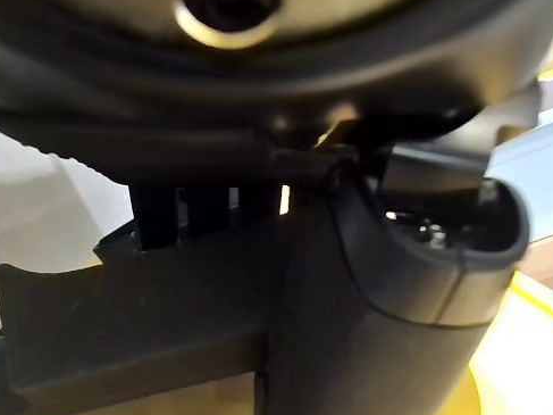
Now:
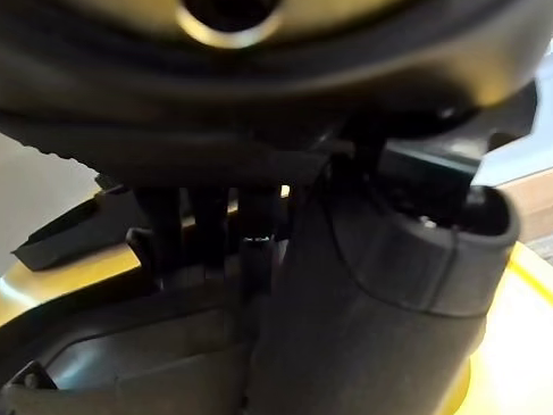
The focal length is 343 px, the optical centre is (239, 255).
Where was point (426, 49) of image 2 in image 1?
on the gripper
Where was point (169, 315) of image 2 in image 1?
moved
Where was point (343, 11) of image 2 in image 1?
on the gripper
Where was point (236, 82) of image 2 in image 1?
on the gripper
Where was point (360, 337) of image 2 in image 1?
on the gripper
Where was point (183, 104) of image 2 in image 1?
on the gripper
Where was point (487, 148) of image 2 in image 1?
on the gripper
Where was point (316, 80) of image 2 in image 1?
on the gripper
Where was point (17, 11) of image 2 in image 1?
on the gripper
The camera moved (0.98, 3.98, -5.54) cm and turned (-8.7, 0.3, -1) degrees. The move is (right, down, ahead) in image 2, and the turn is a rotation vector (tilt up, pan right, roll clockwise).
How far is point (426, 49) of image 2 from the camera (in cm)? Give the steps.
Same point in image 1: it moves with the camera, so can't triangulate
Depth ≈ 4.4 cm
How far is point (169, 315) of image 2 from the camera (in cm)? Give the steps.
Same point in image 1: it moved, so can't triangulate
Depth ≈ 11.6 cm
